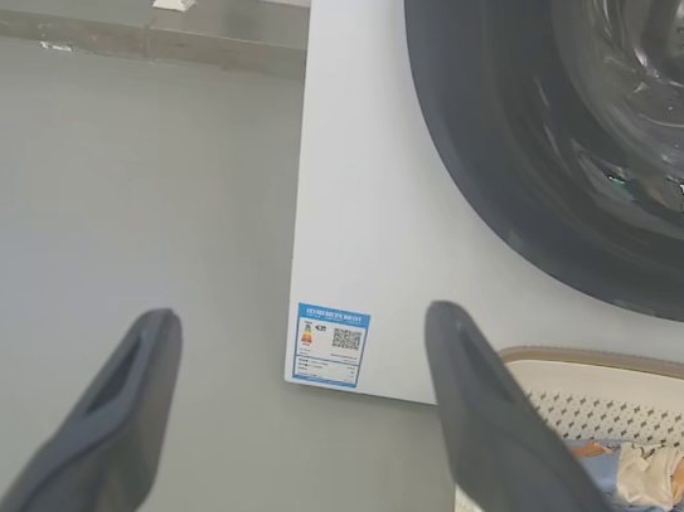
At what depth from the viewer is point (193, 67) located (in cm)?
116.1

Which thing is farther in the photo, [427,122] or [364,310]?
[364,310]

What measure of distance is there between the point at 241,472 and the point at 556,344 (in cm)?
29.7

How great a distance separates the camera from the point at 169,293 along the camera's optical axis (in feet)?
2.326

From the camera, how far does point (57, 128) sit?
0.950 meters

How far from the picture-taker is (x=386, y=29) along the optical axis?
1.260 feet

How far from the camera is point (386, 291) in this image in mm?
525

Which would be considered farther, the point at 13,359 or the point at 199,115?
the point at 199,115

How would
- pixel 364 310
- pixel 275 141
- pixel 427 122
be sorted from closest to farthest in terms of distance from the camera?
pixel 427 122
pixel 364 310
pixel 275 141

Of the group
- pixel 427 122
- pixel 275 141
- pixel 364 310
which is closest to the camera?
pixel 427 122

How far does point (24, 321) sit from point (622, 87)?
1.984 ft

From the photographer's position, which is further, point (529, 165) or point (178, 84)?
point (178, 84)

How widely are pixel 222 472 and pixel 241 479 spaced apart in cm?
1.8

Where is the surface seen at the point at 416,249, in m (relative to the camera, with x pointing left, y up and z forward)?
(-0.057, 0.004, 0.494)

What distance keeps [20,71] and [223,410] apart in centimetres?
81.4

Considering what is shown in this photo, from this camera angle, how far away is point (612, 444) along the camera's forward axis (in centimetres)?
58.4

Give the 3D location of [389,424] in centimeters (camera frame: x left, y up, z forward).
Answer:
(-4.4, -16.3, 61.4)

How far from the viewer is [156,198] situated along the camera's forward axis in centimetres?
84.4

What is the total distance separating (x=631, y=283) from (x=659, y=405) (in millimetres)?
167

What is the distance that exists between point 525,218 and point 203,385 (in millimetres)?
362

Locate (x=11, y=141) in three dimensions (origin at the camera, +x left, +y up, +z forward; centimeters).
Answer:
(49.8, 17.1, 90.3)

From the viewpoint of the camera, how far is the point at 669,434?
0.570 m

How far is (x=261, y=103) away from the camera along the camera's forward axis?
1088 millimetres
